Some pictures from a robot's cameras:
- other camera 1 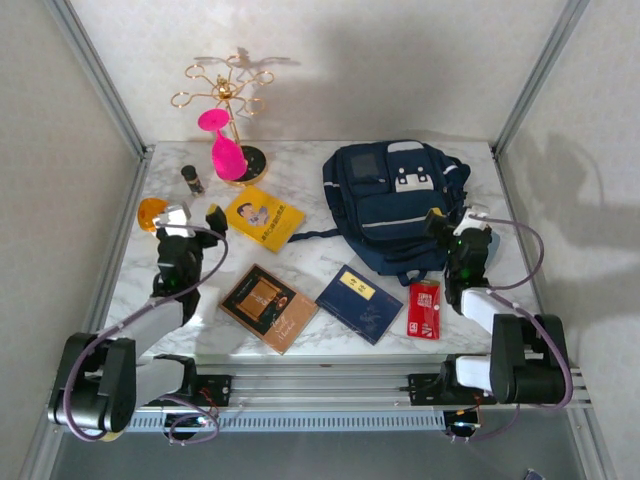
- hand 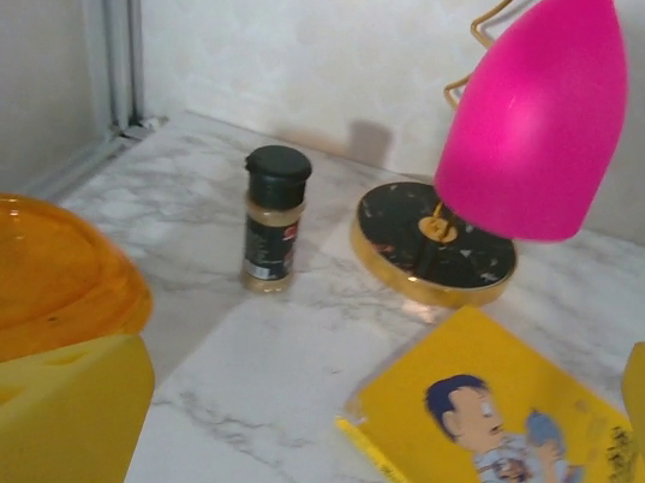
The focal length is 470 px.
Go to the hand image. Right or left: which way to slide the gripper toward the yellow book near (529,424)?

right

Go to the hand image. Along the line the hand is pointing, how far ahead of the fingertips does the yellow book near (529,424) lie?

0.124m

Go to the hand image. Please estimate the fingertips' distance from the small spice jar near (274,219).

0.219m

